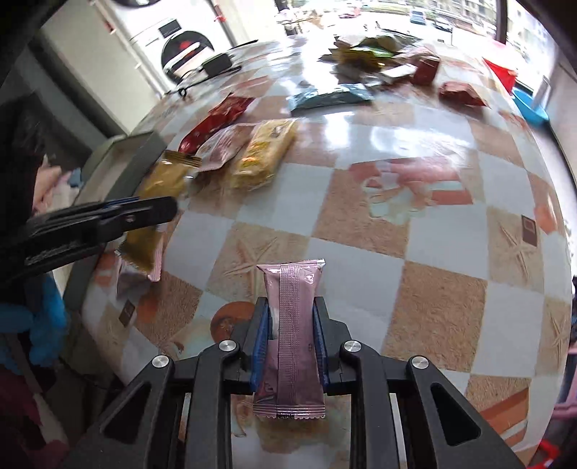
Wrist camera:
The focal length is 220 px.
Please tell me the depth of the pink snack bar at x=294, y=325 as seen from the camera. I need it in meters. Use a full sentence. The pink snack bar at x=294, y=325 is at a depth of 0.103 m.
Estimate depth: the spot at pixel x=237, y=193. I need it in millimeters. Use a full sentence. The camera sees the spot at pixel x=237, y=193 at a depth of 186 mm.
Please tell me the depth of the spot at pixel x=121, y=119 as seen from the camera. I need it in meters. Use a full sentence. Seen from the camera, the spot at pixel x=121, y=119 lies at a depth of 0.696 m.
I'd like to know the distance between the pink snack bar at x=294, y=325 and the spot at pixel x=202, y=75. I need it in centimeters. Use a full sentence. A string stretched from the pink snack bar at x=294, y=325 to the spot at pixel x=202, y=75 would measure 60.9 cm.
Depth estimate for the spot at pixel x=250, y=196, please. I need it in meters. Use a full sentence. The depth of the spot at pixel x=250, y=196 is 0.181 m.
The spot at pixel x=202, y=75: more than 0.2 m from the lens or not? yes
